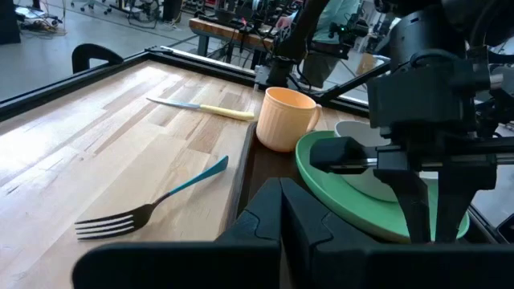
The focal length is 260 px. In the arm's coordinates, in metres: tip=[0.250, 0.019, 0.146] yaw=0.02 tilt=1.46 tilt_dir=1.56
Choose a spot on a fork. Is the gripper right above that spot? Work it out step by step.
Fork: pixel (120, 224)
Spot straight below the gripper: below the picture
Gap right in the picture ≈ -0.117 m
Gap up in the picture ≈ 0.102 m
Picture right, in the arm's axes = (cos(yaw), sin(yaw)) = (cos(0.02), sin(0.02)) = (1.000, 0.020)
Picture up, in the arm's axes = (-sin(yaw), cos(yaw)) = (-0.020, 1.000)
Move = gap right × picture right + gap up × picture up = -0.117 × (1.000, 0.020) + 0.102 × (-0.020, 1.000) = (-0.119, 0.100) m
New position = tip + move = (0.250, 0.019) + (-0.119, 0.100) = (0.131, 0.119) m
Distance to move = √((-0.119)² + 0.100²) = 0.155 m
Lined up (within 0.02 m)? 0.155 ≥ 0.02, so no
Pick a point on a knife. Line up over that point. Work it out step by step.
Knife: pixel (245, 116)
Spot straight below the gripper: below the picture
Gap right in the picture ≈ -0.012 m
Gap up in the picture ≈ 0.410 m
Picture right, in the arm's axes = (cos(yaw), sin(yaw)) = (cos(0.02), sin(0.02)) = (1.000, 0.020)
Picture up, in the arm's axes = (-sin(yaw), cos(yaw)) = (-0.020, 1.000)
Move = gap right × picture right + gap up × picture up = -0.012 × (1.000, 0.020) + 0.410 × (-0.020, 1.000) = (-0.020, 0.410) m
New position = tip + move = (0.250, 0.019) + (-0.020, 0.410) = (0.230, 0.429) m
Distance to move = √((-0.020)² + 0.410²) = 0.410 m
Already lined up (within 0.02 m)? 0.410 ≥ 0.02, so no
